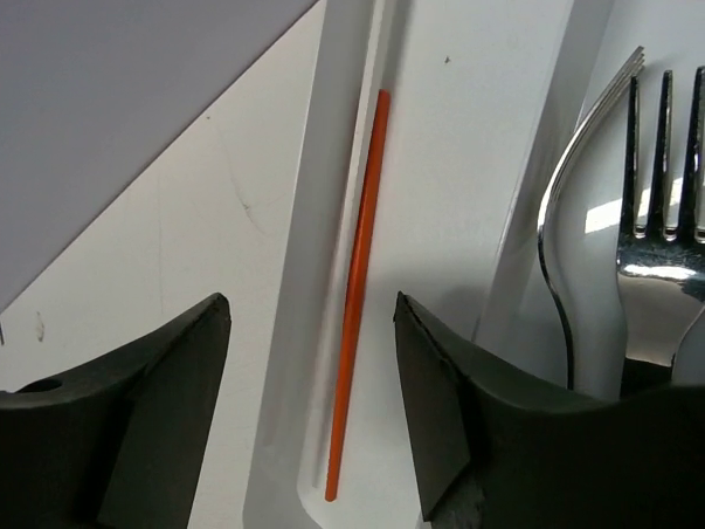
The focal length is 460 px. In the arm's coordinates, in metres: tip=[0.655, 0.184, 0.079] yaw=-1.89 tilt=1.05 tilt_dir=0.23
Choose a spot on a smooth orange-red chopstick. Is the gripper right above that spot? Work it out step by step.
Smooth orange-red chopstick: at (363, 236)
Going straight down, the gripper lands at: (399, 291)
Gap right in the image ~ -0.015 m
Gap up in the image ~ 0.022 m
Image right, in the arm's axes = (cos(yaw), sin(yaw)) = (cos(-1.89), sin(-1.89)) = (-0.314, -0.949)
Image up, in the arm's axes = (-sin(yaw), cos(yaw)) = (0.949, -0.314)
Move = gap right * image right + gap up * image up = -0.015 * (-0.314, -0.949) + 0.022 * (0.949, -0.314) = (0.026, 0.007) m
Goal = tip + move = (0.655, 0.184) + (0.026, 0.007) = (0.681, 0.191) m
Distance to move = sqrt(0.026**2 + 0.007**2) = 0.027 m
Lined up (within 0.02 m)? 0.027 >= 0.02, so no
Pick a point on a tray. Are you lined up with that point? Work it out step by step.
Tray: at (496, 66)
Going straight down, the gripper lands at: (399, 291)
Gap right in the image ~ 0.040 m
Gap up in the image ~ 0.081 m
Image right, in the arm's axes = (cos(yaw), sin(yaw)) = (cos(-1.89), sin(-1.89)) = (-0.314, -0.949)
Image up, in the arm's axes = (-sin(yaw), cos(yaw)) = (0.949, -0.314)
Move = gap right * image right + gap up * image up = 0.040 * (-0.314, -0.949) + 0.081 * (0.949, -0.314) = (0.064, -0.063) m
Goal = tip + move = (0.655, 0.184) + (0.064, -0.063) = (0.719, 0.121) m
Distance to move = sqrt(0.064**2 + (-0.063)**2) = 0.090 m
Lined up (within 0.02 m)? 0.090 >= 0.02, so no
